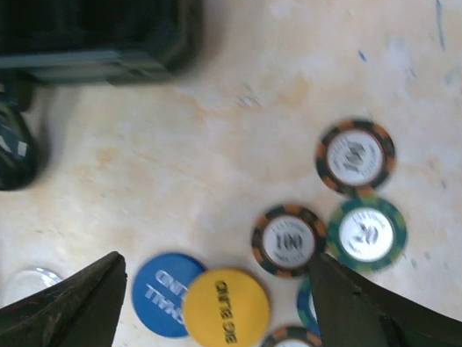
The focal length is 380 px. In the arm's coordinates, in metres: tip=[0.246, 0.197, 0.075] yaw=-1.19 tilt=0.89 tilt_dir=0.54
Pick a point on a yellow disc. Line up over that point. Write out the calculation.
Yellow disc: pixel (225, 301)
Going straight down, the gripper lands at: (242, 245)
Error right in the image ≈ -0.009 m
Error up in the image ≈ -0.031 m
Image right, in the arm's axes = (cos(yaw), sin(yaw)) = (cos(-1.19), sin(-1.19)) = (0.372, -0.928)
Image up, in the arm's axes = (-sin(yaw), cos(yaw)) = (0.928, 0.372)
Move = error right × image right + error up × image up = -0.009 × (0.372, -0.928) + (-0.031) × (0.928, 0.372) = (-0.032, -0.003) m
Target = tip + move = (0.246, 0.197) + (-0.032, -0.003) = (0.214, 0.194) m
Length of the move = √((-0.032)² + (-0.003)²) = 0.032 m
Lined up before the move (within 0.02 m)? 0.032 ≥ 0.02, so no
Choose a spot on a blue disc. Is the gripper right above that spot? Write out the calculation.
Blue disc: pixel (165, 275)
Going straight down, the gripper lands at: (242, 245)
Error right in the image ≈ -0.044 m
Error up in the image ≈ -0.018 m
Image right, in the arm's axes = (cos(yaw), sin(yaw)) = (cos(-1.19), sin(-1.19)) = (0.372, -0.928)
Image up, in the arm's axes = (-sin(yaw), cos(yaw)) = (0.928, 0.372)
Move = error right × image right + error up × image up = -0.044 × (0.372, -0.928) + (-0.018) × (0.928, 0.372) = (-0.033, 0.034) m
Target = tip + move = (0.246, 0.197) + (-0.033, 0.034) = (0.213, 0.231) m
Length of the move = √((-0.033)² + 0.034²) = 0.047 m
Lined up (within 0.02 m)? 0.047 ≥ 0.02, so no
